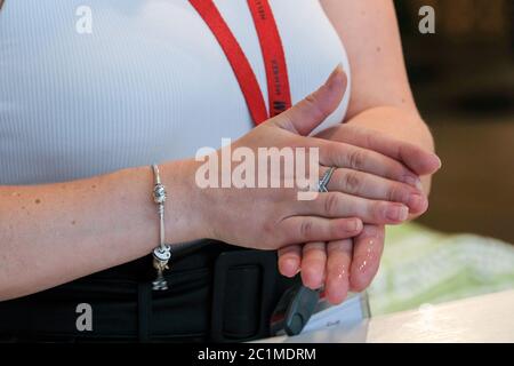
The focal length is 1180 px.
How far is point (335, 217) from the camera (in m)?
0.826
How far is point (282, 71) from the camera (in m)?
0.928
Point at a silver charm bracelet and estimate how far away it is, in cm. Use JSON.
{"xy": [162, 246], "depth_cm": 81.9}
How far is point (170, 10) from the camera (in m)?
0.893
